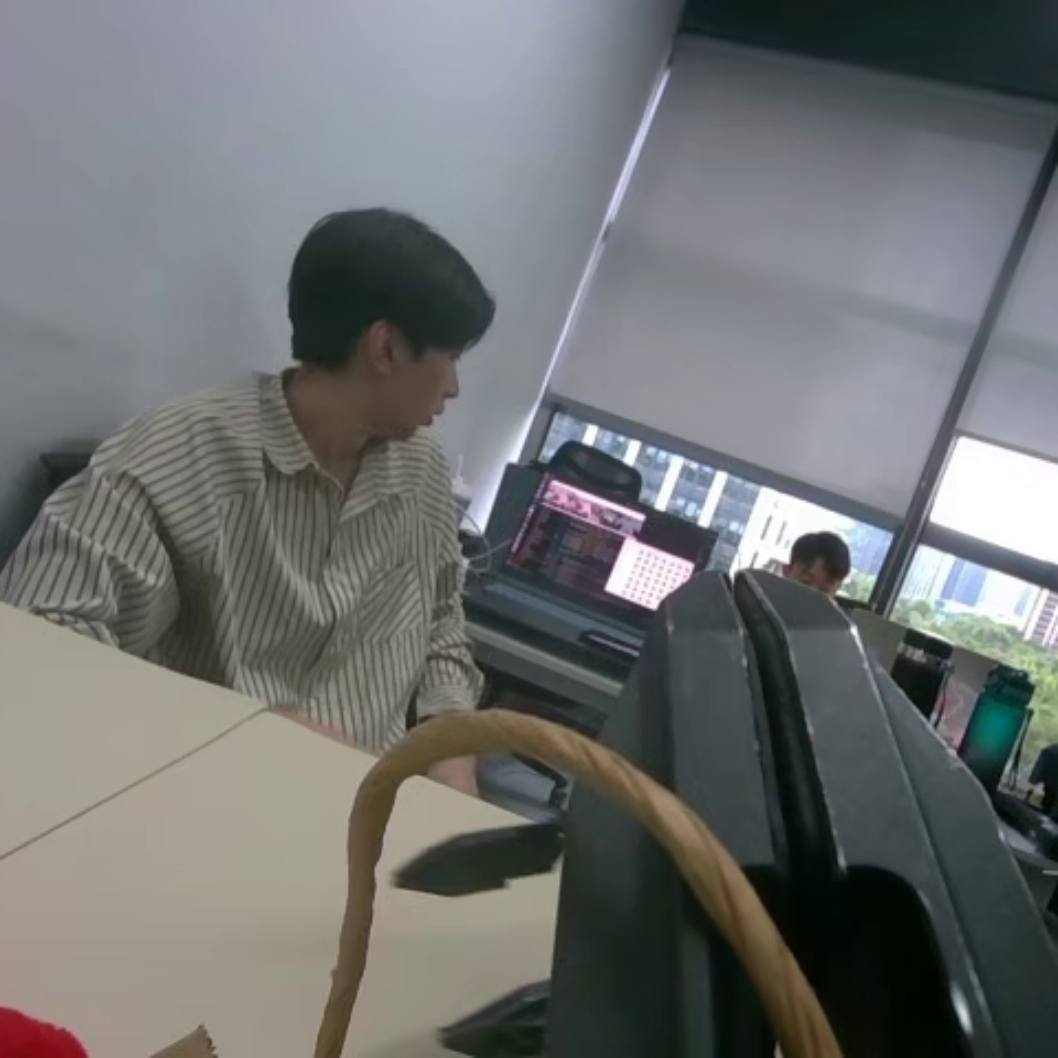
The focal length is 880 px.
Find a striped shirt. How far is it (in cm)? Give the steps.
Location: (201, 549)
Opposite edges: (90, 468), (464, 619)
Span in the image = sqrt((464 - 90)**2 + (619 - 468)**2) = 403 px
Actual span ~ 47.0 cm
Distance = focal length * actual span / span in the image = 880 * 47.0 / 403 = 102.6 cm
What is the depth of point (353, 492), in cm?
101.6
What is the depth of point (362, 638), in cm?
105.4
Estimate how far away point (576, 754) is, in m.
0.06
